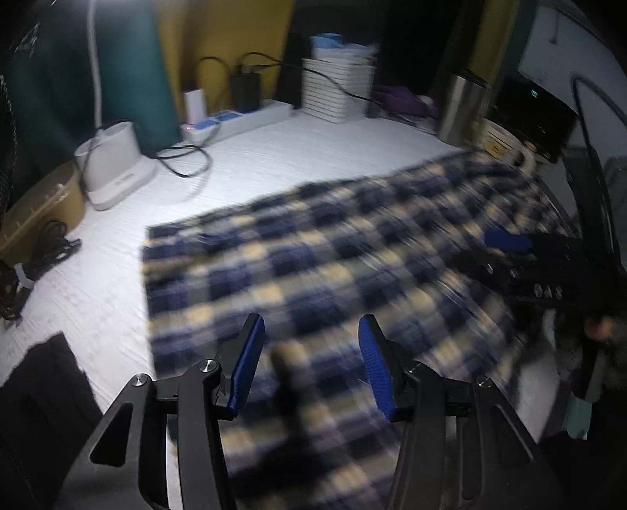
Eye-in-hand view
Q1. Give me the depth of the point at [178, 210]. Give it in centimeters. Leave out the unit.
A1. 21.5

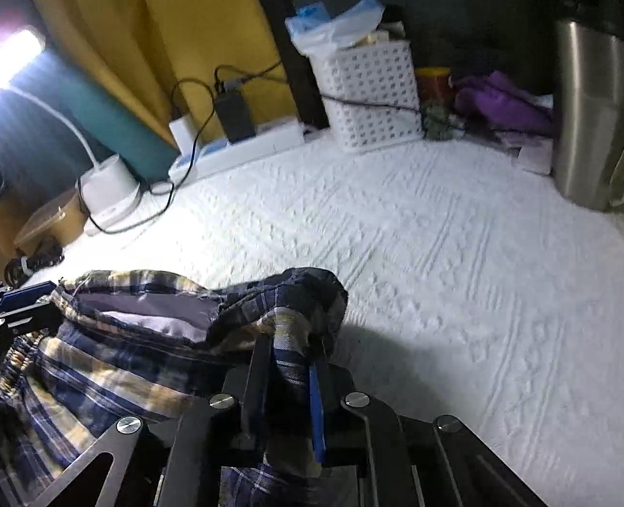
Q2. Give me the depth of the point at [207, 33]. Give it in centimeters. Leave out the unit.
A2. 27.7

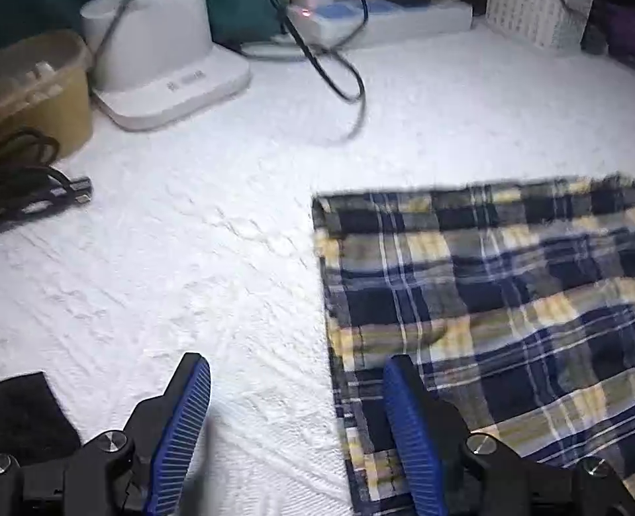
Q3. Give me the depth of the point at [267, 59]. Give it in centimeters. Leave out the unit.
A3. 28.7

